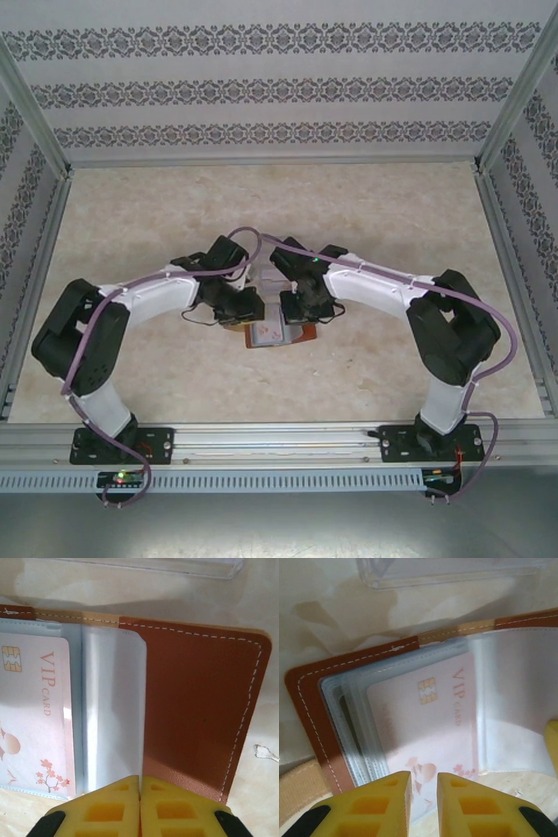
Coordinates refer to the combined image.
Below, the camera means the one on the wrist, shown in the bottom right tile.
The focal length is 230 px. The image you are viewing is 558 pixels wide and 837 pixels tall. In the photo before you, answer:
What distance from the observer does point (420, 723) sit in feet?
0.354

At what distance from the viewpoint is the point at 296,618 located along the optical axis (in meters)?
0.082

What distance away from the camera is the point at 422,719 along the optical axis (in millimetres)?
108

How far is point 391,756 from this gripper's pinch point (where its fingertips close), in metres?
0.022

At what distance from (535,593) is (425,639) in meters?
0.085

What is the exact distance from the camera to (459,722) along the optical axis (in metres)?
0.120

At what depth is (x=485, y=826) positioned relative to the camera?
0.188 ft

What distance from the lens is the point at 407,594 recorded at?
9.9 centimetres

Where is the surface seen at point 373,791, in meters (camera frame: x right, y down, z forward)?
(-0.014, 0.030, 0.073)

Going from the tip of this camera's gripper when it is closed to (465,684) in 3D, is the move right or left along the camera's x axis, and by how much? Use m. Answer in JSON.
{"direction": "right", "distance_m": 0.021}

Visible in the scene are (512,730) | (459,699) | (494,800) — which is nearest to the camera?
(494,800)

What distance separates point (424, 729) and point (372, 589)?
65mm

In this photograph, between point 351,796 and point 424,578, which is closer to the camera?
point 351,796

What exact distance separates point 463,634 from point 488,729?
0.060m

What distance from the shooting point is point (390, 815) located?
0.059m

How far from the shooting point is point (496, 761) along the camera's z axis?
0.149m

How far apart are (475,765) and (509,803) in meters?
0.077

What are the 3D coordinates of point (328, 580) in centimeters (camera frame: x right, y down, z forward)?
(-3.3, -4.2, 8.3)

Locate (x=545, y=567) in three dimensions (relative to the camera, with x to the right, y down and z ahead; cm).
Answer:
(7.7, -7.9, 13.7)

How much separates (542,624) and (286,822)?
0.162 meters

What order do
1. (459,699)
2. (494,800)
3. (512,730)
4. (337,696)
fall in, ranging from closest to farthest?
(494,800)
(337,696)
(459,699)
(512,730)

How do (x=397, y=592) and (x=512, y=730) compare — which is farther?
(x=512, y=730)

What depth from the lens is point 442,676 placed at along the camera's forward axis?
105 millimetres

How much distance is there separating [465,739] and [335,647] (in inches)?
3.19

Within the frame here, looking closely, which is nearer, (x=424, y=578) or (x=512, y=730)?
(x=424, y=578)

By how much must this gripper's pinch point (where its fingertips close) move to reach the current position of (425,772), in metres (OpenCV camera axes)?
(0.001, 0.004, 0.027)

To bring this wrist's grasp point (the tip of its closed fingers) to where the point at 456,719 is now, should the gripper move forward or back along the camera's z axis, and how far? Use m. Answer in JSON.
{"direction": "forward", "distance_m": 0.024}
